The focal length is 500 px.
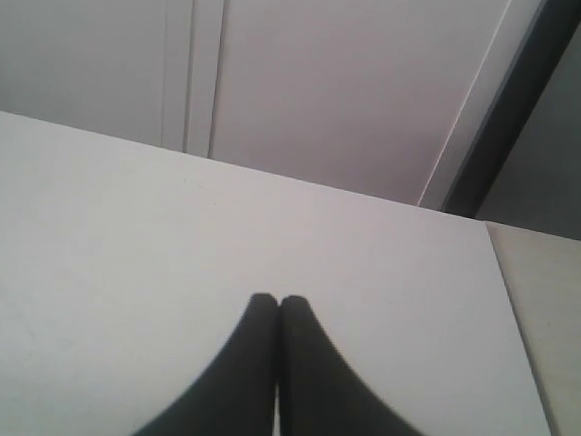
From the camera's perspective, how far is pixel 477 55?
0.842 m

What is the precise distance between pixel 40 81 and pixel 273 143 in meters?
0.487

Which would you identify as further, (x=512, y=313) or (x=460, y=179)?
(x=460, y=179)

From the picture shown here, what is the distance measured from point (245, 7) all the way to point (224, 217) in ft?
1.371

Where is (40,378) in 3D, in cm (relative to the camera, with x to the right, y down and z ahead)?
(-21.9, 14.1, 44.1)

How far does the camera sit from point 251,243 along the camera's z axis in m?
0.618

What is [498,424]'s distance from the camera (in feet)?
1.595

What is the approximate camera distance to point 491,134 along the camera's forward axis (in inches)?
35.96

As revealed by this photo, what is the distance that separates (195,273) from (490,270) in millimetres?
378

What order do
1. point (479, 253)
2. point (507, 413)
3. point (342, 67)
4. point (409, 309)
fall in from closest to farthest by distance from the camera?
point (507, 413) → point (409, 309) → point (479, 253) → point (342, 67)

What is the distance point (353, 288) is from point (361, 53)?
466 millimetres

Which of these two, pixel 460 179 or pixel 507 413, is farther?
pixel 460 179

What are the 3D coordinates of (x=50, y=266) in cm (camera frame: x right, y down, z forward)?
(-25.9, 5.3, 53.8)

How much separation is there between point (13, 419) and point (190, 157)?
42.3 centimetres

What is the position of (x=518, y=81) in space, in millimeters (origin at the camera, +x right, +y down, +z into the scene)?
(387, -232, 852)

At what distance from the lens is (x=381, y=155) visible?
980 millimetres

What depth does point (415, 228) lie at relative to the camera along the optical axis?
699 mm

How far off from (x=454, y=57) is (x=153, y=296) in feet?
2.096

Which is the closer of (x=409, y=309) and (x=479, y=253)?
(x=409, y=309)

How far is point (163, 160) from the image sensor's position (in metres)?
0.724

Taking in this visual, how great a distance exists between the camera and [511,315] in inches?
23.64

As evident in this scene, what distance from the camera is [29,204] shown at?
1.989 feet

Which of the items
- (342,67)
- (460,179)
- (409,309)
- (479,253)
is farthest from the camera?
(460,179)
